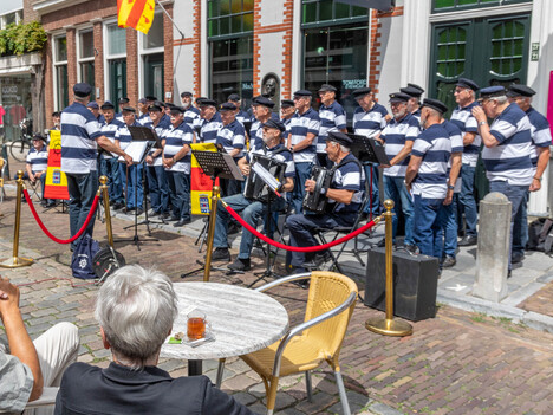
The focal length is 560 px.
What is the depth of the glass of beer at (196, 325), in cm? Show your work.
Edges: (195, 308), (195, 340)
Actual size ≈ 16.6 cm
Size in pixels = 340 − 308 = 32 px
Depth = focal length × actual size ÷ size in pixels = 560 × 16.6 ÷ 32 = 290.5 cm
